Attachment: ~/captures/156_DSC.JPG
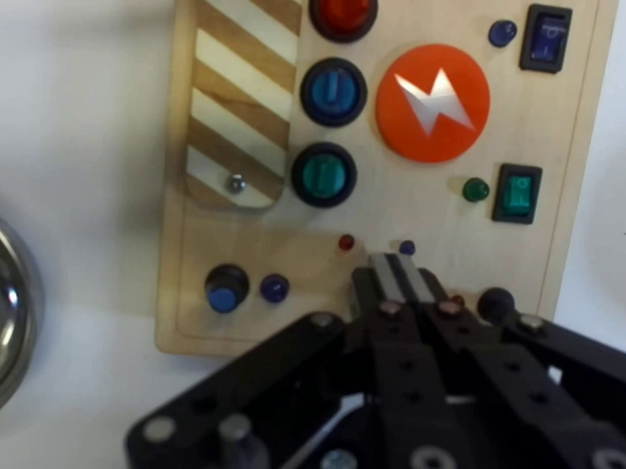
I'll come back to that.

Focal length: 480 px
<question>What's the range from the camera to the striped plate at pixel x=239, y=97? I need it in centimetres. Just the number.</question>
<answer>15.4</answer>
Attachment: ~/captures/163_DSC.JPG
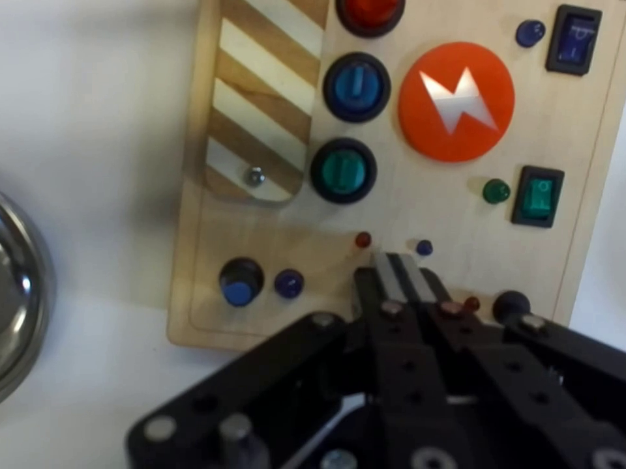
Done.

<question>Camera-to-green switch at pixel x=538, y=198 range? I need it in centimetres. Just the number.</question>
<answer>17.1</answer>
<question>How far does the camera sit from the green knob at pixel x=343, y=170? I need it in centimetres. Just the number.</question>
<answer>16.0</answer>
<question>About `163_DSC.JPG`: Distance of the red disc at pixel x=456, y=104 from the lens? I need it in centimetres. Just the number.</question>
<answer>16.2</answer>
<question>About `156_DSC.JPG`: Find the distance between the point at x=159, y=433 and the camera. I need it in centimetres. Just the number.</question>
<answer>8.4</answer>
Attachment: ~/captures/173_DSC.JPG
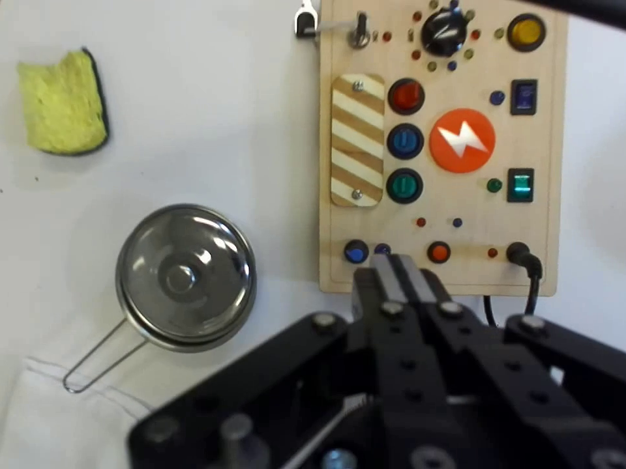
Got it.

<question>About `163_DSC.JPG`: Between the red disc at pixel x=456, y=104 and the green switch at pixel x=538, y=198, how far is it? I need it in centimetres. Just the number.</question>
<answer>4.5</answer>
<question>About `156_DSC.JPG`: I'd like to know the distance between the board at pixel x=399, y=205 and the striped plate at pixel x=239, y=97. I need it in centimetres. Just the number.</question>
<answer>6.7</answer>
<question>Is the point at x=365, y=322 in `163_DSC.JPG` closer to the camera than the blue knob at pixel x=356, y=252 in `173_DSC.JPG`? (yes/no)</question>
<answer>yes</answer>
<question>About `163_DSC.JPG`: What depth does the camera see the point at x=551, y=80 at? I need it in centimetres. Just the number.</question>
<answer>16.6</answer>
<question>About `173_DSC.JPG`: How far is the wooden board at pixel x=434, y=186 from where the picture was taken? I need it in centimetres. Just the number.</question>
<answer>30.6</answer>
